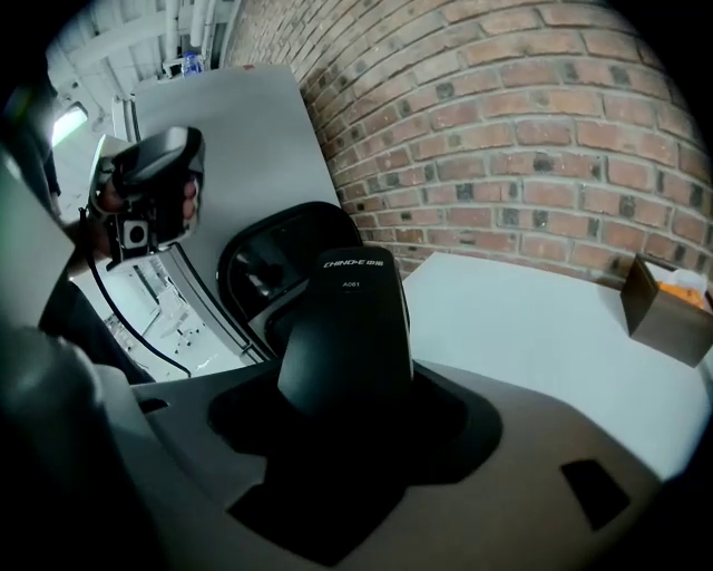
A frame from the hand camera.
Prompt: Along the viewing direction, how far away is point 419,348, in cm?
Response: 25.0 cm.

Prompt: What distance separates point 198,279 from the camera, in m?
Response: 0.336 m.

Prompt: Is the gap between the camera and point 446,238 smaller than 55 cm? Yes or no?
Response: Yes.

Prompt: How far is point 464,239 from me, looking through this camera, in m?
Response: 0.393 m.

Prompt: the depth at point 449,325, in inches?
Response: 10.5 in.

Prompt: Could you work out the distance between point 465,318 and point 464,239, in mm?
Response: 236 mm.

